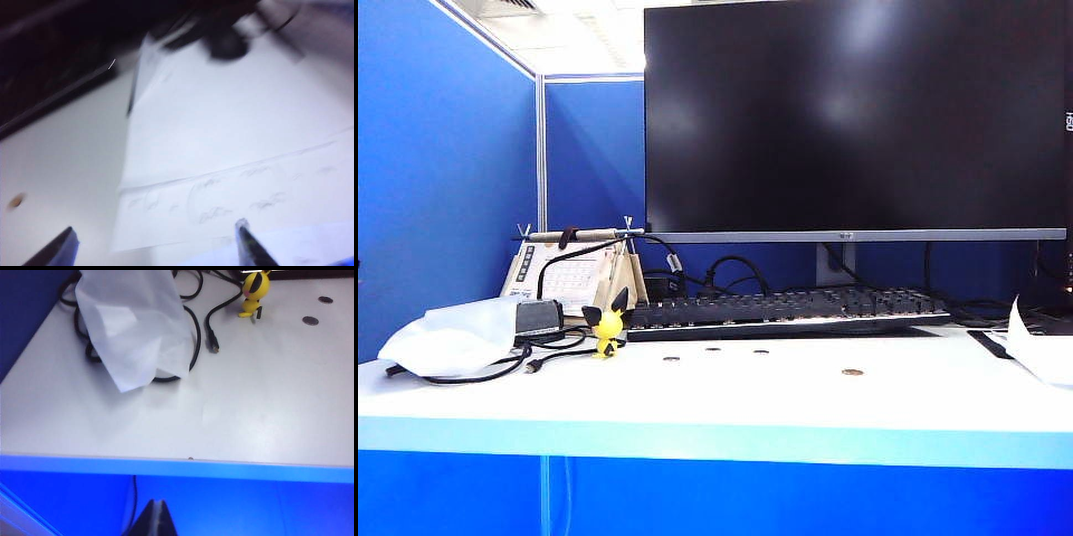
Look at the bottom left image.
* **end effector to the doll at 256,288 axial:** 24 cm
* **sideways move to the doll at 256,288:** 9 cm right
